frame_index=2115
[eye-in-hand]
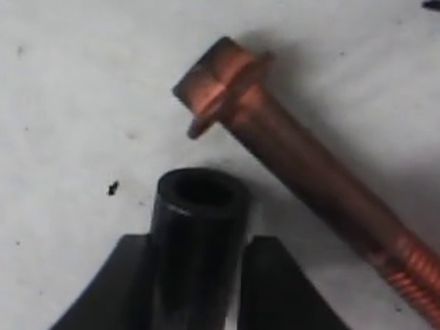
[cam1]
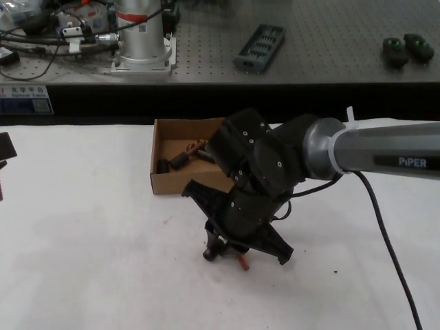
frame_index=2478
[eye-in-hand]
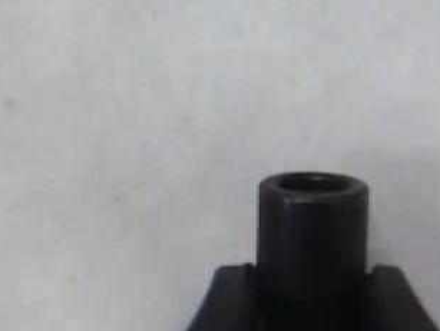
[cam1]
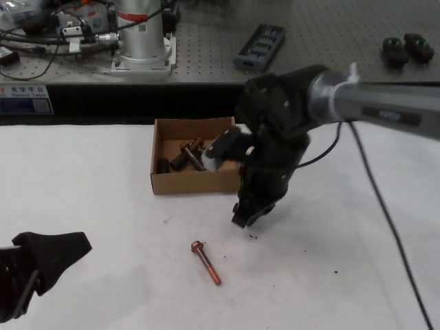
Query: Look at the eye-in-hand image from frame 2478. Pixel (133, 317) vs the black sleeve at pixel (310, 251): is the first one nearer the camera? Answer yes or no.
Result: No.
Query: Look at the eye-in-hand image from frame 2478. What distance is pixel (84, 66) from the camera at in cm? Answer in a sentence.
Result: It's about 15.8 centimetres away.
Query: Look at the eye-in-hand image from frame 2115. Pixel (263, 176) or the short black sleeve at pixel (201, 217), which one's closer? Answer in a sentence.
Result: I'd say the short black sleeve at pixel (201, 217).
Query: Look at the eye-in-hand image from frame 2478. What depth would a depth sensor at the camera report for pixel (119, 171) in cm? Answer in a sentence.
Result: The camera is 16.3 centimetres from pixel (119, 171).
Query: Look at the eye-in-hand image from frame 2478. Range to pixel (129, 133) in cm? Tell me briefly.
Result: About 16.0 centimetres.
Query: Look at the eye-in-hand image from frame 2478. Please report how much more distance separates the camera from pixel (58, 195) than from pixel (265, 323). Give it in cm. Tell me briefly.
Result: Something like 5.5 centimetres.
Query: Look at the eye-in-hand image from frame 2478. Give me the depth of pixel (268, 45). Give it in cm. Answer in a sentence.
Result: The depth is 15.1 centimetres.
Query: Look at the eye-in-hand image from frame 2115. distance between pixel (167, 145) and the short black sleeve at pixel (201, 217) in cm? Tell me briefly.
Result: Around 3.1 centimetres.
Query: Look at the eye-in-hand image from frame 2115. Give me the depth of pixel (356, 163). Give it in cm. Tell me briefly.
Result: Depth: 12.6 centimetres.
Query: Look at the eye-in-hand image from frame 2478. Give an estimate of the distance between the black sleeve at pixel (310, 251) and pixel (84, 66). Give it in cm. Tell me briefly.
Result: Approximately 7.6 centimetres.
